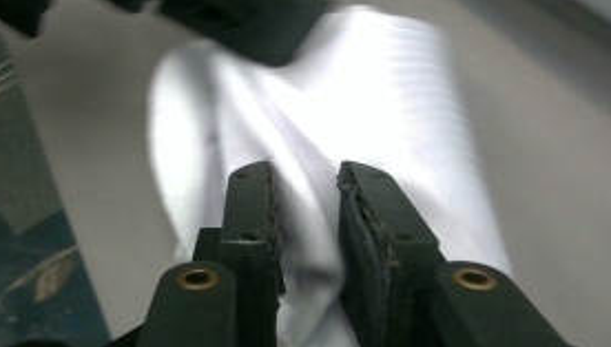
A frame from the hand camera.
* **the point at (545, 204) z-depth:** 140 mm
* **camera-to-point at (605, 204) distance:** 138 mm
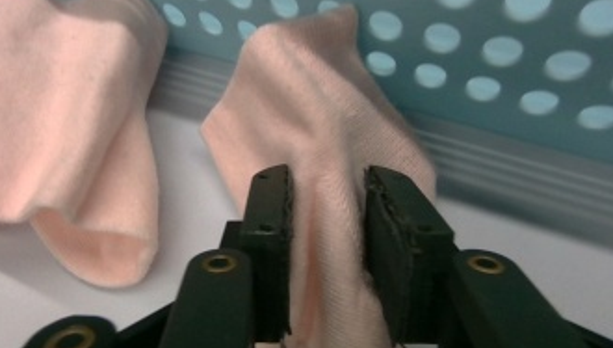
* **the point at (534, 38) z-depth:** 96 mm
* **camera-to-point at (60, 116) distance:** 118 mm
